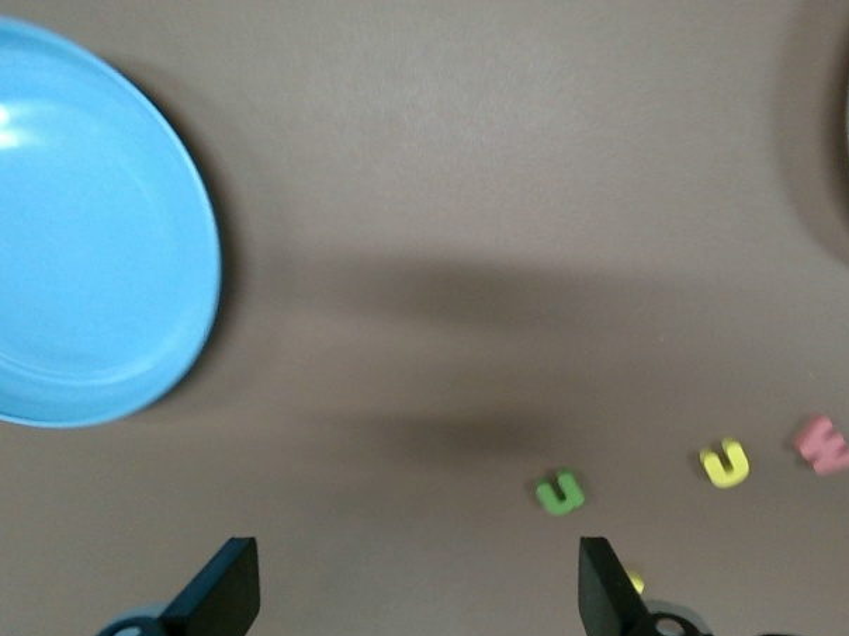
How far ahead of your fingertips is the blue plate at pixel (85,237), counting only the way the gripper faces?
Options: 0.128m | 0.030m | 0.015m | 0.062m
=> 0.128m
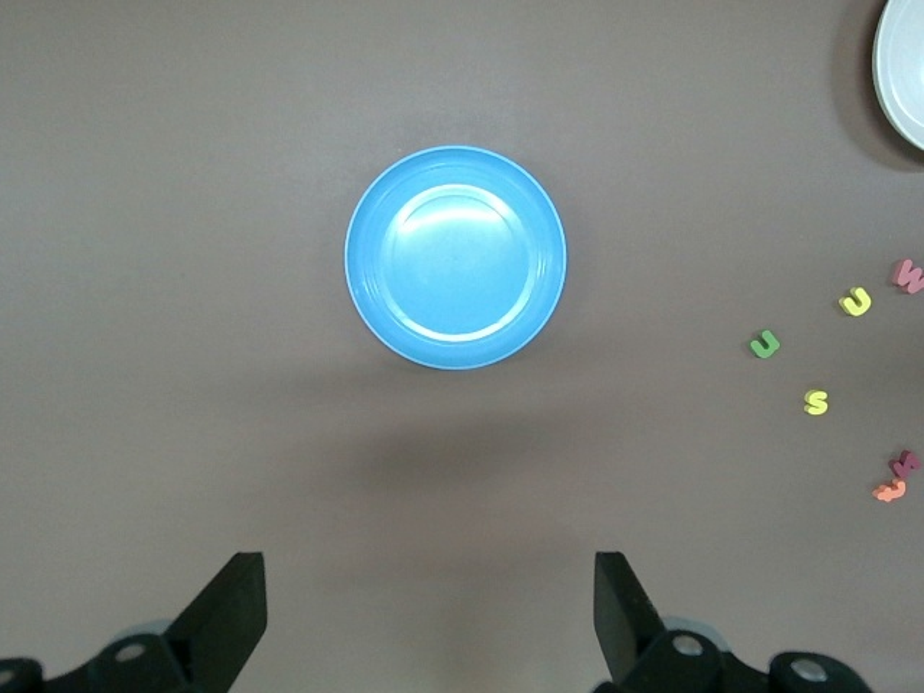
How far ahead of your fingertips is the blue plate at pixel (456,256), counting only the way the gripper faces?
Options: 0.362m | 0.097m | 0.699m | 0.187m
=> 0.362m
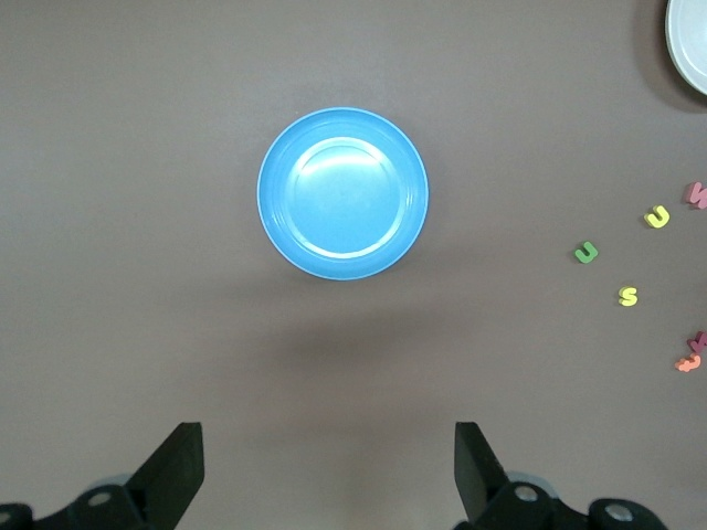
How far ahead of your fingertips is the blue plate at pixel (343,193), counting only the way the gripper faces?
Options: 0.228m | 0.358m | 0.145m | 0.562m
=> 0.358m
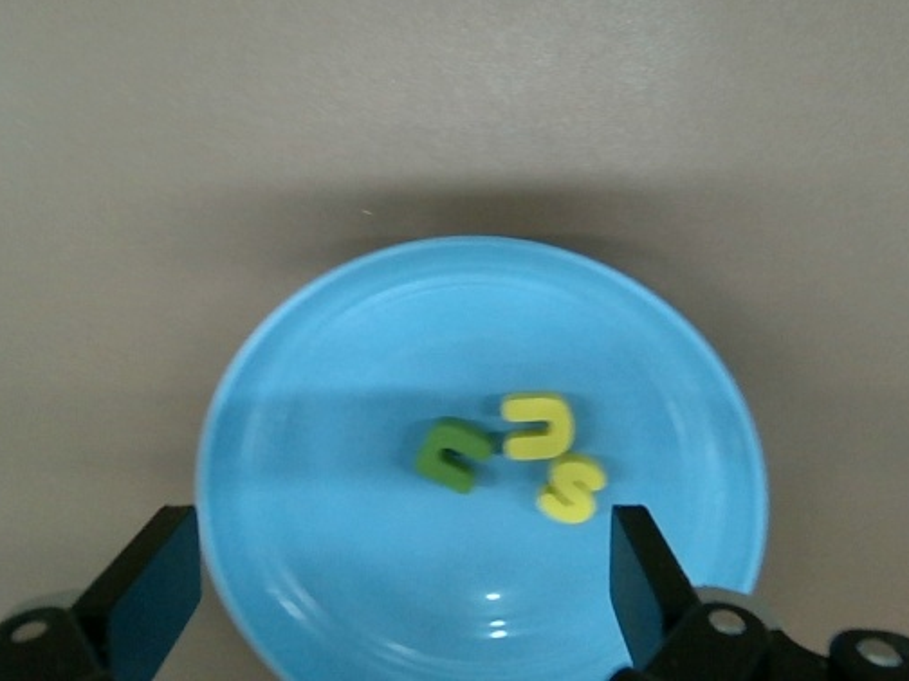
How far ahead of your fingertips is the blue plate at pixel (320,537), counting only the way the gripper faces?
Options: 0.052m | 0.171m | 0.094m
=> 0.094m
